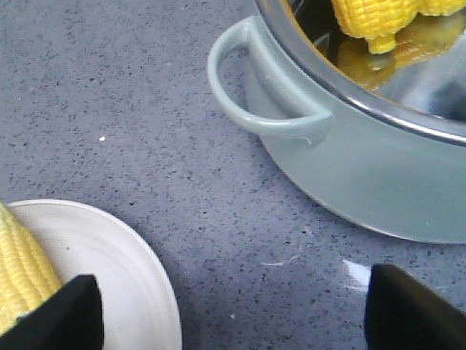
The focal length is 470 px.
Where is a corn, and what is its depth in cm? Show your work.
Pixel: (374, 5)
Endpoints: (334, 12), (416, 12)
Apparent span = 416 - 334 = 82 px
Real span ≈ 4.8 cm
Depth = focal length × real span / apparent span = 470 × 4.8 / 82 = 27.5 cm
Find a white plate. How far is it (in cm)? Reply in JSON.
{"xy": [84, 240], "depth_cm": 32.2}
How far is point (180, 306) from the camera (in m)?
0.31
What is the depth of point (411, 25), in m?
0.32
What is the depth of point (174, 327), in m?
0.28
